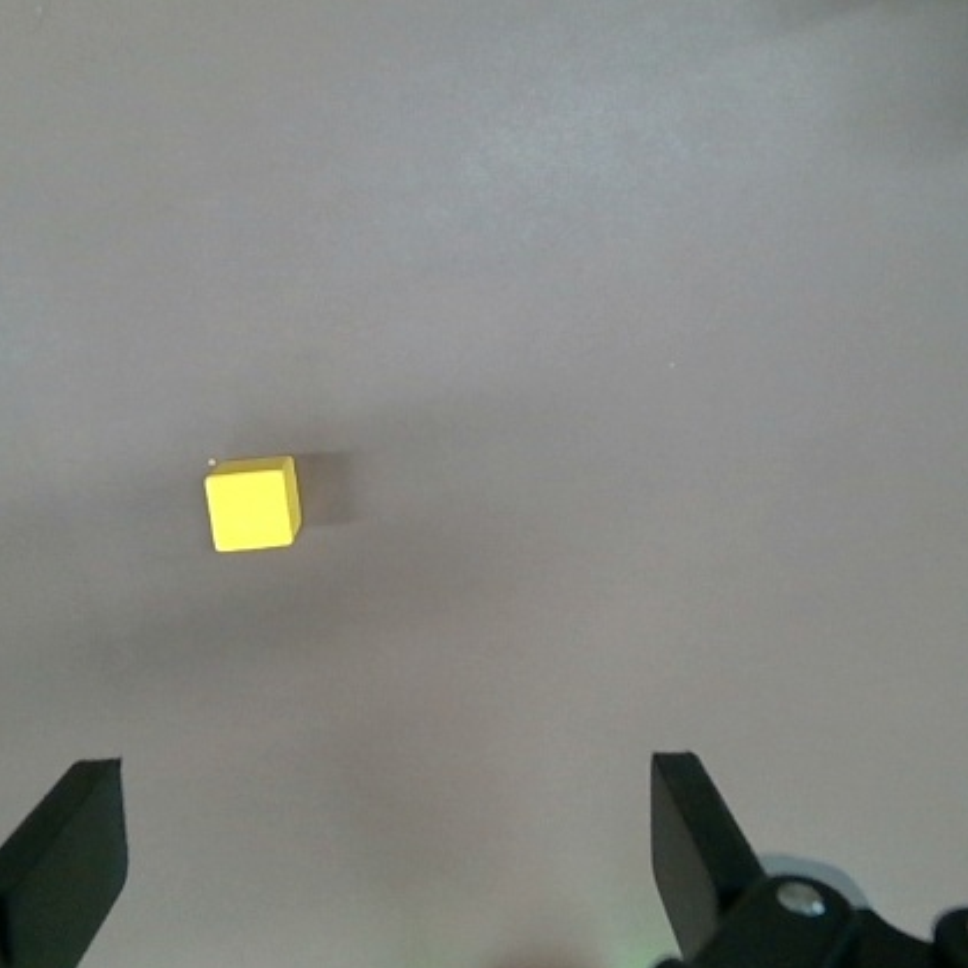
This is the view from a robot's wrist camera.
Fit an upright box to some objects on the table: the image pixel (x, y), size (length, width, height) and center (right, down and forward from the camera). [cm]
- yellow cube: [253, 503]; [5.3, 5.1, 5.0]; [-14.4, 0.9, 57.3] cm

